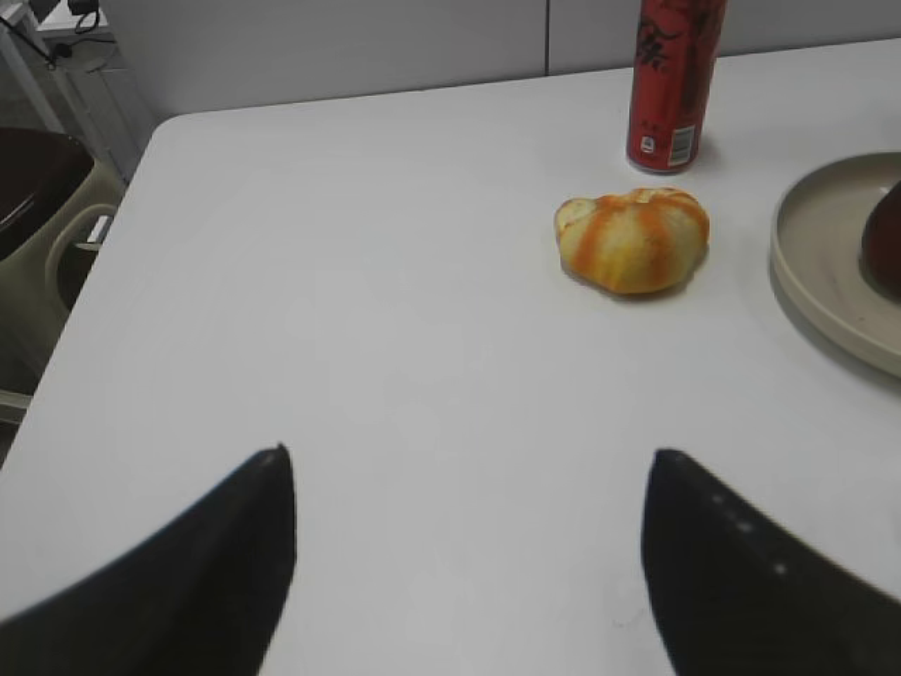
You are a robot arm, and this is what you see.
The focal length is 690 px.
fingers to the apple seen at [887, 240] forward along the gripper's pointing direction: 306 mm
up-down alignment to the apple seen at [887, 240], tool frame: 31 mm down
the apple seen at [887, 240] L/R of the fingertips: Right
